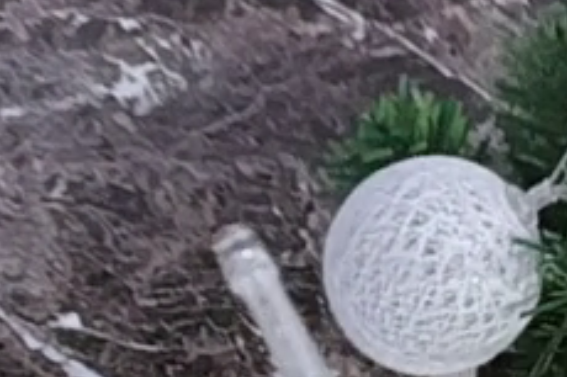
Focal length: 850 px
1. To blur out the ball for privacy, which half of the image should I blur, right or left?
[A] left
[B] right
[B] right
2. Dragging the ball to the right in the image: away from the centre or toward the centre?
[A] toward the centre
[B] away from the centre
[B] away from the centre
